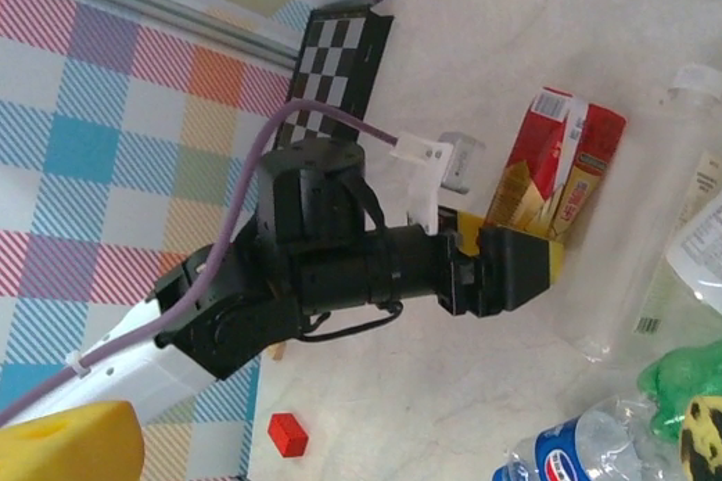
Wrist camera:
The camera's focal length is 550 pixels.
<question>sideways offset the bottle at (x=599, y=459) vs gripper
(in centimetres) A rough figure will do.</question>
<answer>12 right</answer>
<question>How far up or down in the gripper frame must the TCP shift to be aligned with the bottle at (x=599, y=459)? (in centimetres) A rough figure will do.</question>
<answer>21 down</answer>
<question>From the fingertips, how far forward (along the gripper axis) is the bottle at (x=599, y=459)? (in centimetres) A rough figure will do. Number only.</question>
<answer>17</answer>
